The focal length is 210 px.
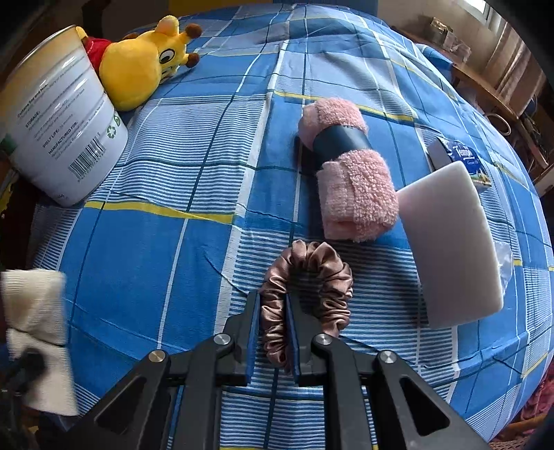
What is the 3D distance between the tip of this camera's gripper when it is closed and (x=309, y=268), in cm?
3.3

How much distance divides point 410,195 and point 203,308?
0.462ft

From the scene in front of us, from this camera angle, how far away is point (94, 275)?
4.86 inches

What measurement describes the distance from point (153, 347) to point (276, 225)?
114 millimetres

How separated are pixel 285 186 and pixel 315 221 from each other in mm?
33

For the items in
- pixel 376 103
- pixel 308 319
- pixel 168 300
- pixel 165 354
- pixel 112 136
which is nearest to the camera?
pixel 165 354

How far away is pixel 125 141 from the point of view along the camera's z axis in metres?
0.170

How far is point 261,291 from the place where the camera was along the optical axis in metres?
0.116

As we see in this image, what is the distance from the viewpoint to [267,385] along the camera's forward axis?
10.0 centimetres

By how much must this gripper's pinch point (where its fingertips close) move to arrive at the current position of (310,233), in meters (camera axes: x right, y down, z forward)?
(0.023, -0.042, 0.006)

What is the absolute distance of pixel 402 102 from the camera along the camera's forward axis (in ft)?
0.594

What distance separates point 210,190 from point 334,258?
98mm

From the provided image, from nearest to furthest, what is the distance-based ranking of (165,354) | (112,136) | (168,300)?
(165,354) < (168,300) < (112,136)

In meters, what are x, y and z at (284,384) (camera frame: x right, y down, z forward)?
(0.007, 0.080, 0.100)

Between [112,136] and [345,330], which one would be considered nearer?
[345,330]

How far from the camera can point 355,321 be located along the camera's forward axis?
0.376ft

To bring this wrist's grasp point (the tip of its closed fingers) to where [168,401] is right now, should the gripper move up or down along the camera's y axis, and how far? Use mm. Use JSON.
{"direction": "down", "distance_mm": 20}

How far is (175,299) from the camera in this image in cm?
12.0

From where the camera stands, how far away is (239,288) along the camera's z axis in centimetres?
12.3

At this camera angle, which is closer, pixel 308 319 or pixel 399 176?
pixel 308 319

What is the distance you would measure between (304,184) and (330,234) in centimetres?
5.0

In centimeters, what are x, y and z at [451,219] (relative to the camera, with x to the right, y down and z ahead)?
(9.9, -1.3, 8.6)

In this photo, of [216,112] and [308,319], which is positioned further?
[216,112]

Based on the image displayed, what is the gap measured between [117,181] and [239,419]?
0.699 ft

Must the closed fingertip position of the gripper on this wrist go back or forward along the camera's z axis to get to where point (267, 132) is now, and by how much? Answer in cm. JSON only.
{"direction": "forward", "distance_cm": 3.8}

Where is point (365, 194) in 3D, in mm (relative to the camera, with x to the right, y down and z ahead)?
(50, -26, 105)

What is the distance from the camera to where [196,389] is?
0.051 metres
